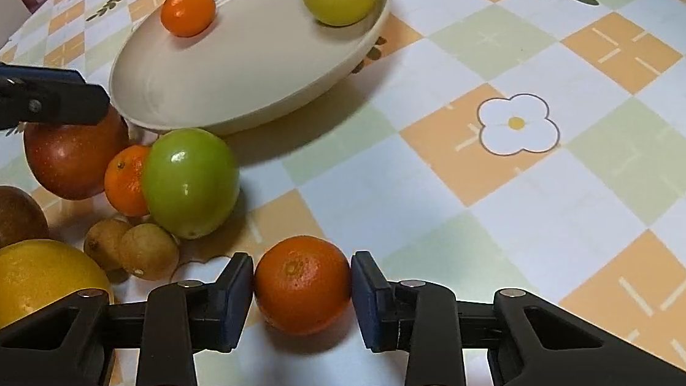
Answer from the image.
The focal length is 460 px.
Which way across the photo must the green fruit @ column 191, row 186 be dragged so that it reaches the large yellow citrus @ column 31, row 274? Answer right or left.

left

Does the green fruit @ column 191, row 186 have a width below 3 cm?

no

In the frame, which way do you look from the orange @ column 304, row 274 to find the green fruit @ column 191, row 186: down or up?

up

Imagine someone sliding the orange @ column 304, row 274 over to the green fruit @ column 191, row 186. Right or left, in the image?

left

